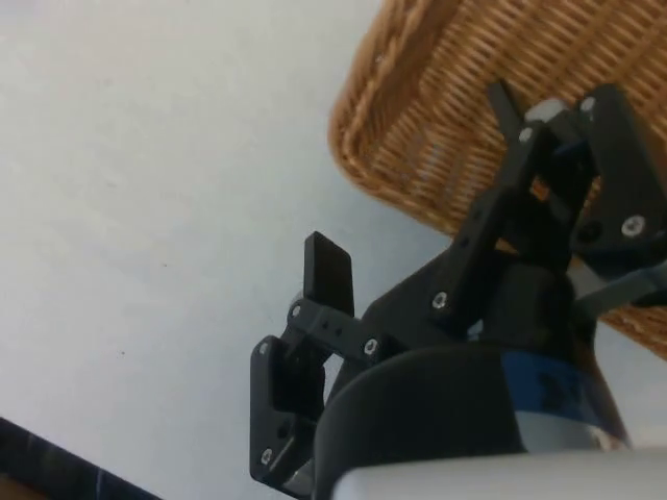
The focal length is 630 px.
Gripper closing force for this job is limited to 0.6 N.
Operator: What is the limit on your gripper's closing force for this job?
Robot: The closing force is limited to 0.6 N.
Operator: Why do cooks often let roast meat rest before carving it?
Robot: Resting helps the meat keep more of its juices when it is cut.
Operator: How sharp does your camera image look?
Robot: The image is a little soft and hazy, without crisp fine detail.
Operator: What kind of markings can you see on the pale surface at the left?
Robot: A few tiny dark specks
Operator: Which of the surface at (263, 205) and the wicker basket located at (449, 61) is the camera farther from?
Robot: The surface at (263, 205), I'd say.
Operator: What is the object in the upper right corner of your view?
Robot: It is a wicker basket.
